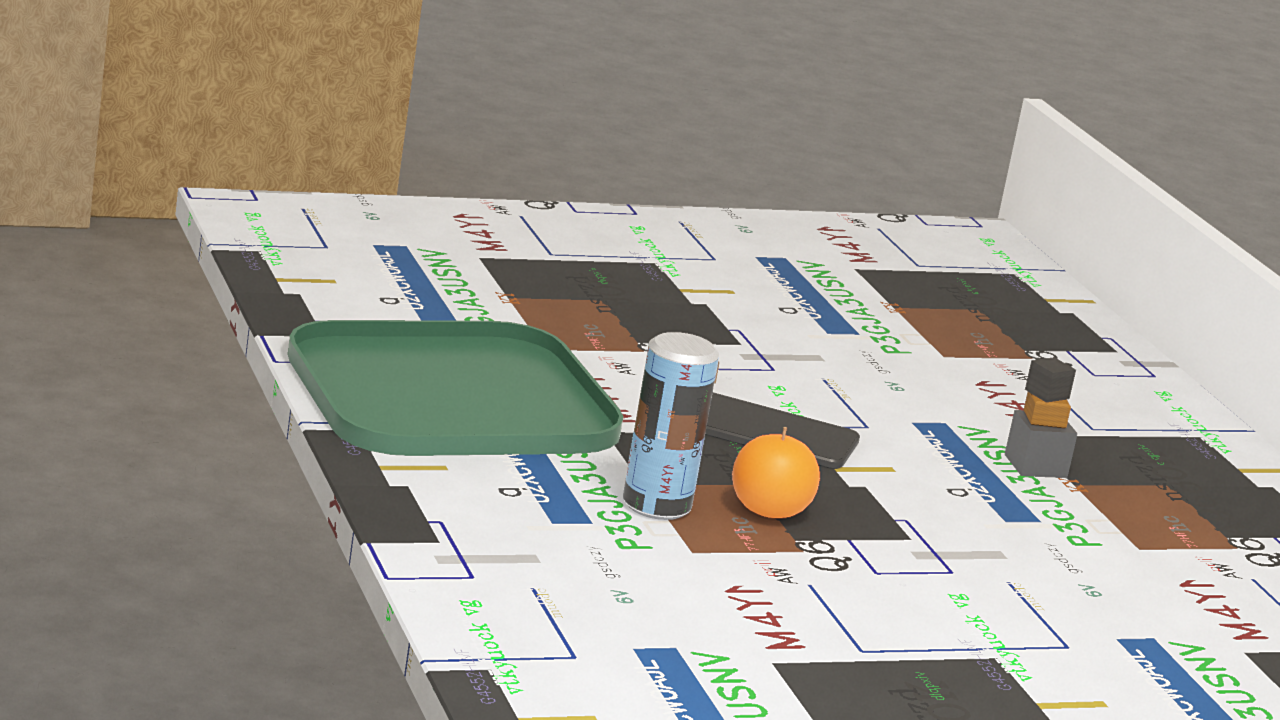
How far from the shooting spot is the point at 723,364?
248.2 centimetres

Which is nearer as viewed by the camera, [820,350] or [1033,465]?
[1033,465]

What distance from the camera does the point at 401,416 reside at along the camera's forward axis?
2265 mm

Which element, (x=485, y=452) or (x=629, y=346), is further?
(x=629, y=346)

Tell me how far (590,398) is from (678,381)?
0.244 metres

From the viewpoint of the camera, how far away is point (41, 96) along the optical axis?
4430 mm

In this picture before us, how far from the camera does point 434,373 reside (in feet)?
7.728

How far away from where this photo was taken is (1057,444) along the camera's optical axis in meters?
2.353

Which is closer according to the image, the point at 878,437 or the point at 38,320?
the point at 878,437

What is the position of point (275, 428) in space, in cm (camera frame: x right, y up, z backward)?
(-49.9, -9.4, -395.8)

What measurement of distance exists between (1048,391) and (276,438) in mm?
1790

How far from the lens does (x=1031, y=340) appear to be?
2656 mm

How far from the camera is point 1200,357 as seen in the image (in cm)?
261.8

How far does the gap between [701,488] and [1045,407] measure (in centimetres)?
30.9

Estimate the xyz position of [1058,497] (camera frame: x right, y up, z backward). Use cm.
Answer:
(33.7, -11.1, -232.8)

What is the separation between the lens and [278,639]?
3.406 meters

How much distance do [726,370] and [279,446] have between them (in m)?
1.546
